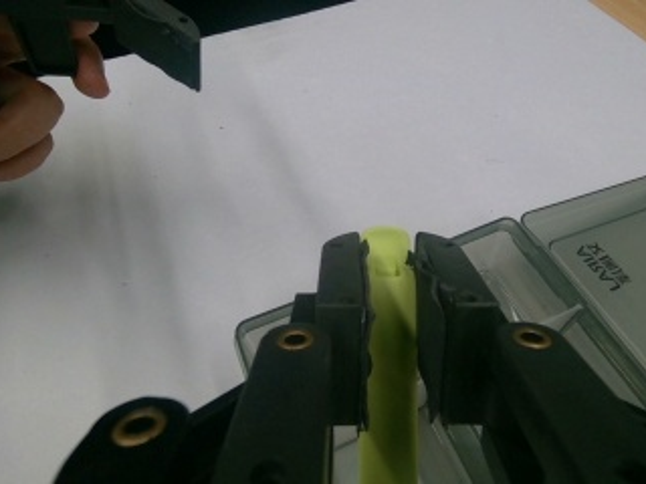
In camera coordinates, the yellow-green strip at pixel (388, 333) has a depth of 3.4 in.
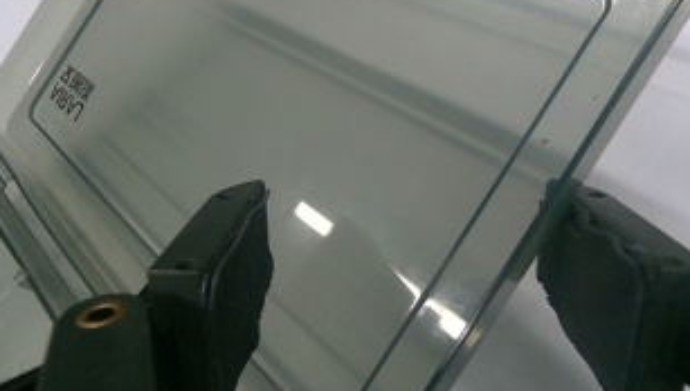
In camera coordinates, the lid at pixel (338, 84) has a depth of 7.2 in.
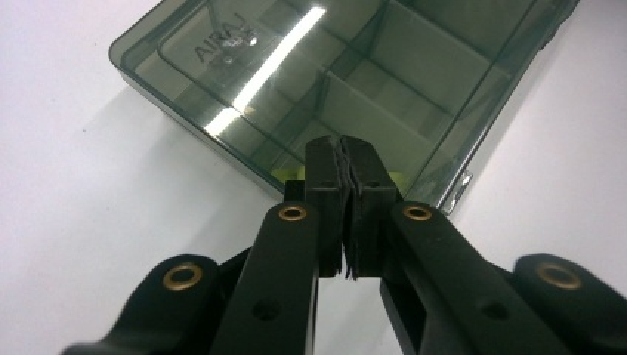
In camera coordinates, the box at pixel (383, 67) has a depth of 7.0 in.
